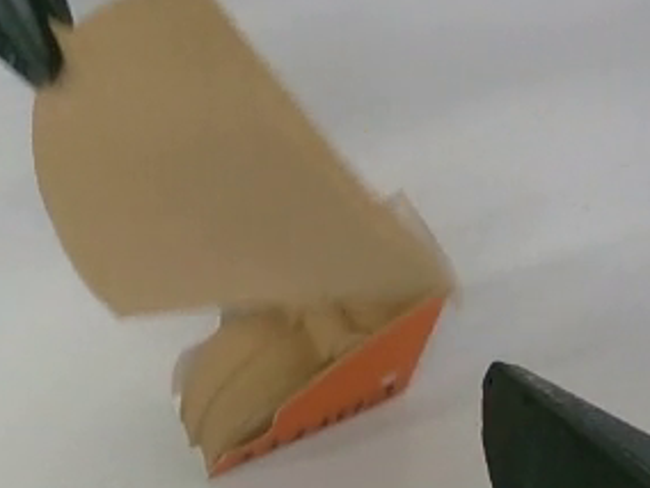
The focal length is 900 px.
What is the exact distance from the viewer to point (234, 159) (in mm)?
187

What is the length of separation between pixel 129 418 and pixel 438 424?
173 mm

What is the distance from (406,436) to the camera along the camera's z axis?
1.641 feet

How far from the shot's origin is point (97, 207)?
0.201 m

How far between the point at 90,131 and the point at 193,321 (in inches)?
13.75

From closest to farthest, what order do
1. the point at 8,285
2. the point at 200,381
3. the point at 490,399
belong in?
the point at 490,399 < the point at 200,381 < the point at 8,285

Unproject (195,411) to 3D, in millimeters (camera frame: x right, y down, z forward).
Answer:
(-68, 88, 463)

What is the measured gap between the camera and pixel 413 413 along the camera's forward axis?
508mm

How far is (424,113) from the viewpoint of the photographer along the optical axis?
25.03 inches

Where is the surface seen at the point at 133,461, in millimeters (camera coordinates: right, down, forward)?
(-105, 120, 480)

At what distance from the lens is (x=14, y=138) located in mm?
602

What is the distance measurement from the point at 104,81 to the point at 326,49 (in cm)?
49.8

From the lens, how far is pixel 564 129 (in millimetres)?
635

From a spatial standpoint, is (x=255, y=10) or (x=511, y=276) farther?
(x=255, y=10)

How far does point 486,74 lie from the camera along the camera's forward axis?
2.168 ft

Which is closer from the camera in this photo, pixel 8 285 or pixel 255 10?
pixel 8 285

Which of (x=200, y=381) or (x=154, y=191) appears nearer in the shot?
(x=154, y=191)

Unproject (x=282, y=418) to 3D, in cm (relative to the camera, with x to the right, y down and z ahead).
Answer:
(-2.1, 8.4, 43.1)

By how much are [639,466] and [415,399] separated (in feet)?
1.376

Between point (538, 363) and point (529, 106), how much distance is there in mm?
201

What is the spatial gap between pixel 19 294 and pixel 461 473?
28.1cm

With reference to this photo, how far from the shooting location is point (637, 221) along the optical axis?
0.595m

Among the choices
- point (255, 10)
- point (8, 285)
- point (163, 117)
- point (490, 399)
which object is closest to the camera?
point (490, 399)
